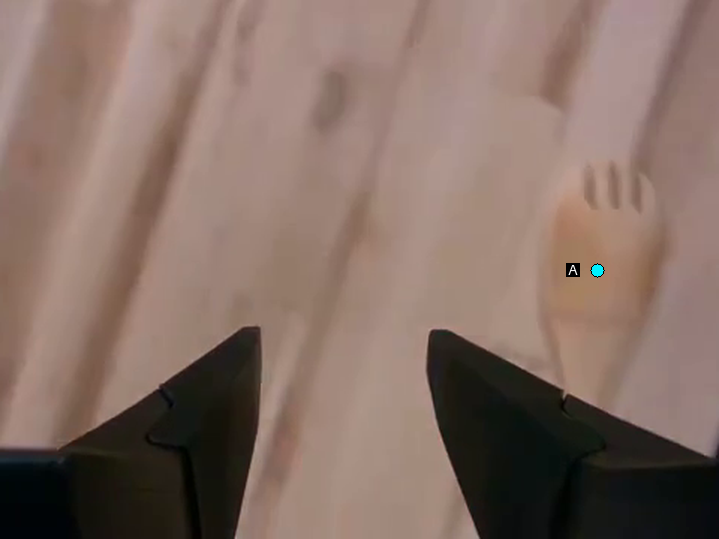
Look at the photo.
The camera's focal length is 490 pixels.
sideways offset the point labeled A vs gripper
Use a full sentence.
Seen from the wrist camera, the point labeled A is offset from the fingertips by 14.0 cm to the right.
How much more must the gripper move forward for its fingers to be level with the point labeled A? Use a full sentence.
Counting only the direction the gripper points, the point labeled A is ahead of the jaw tips by 13.5 cm.
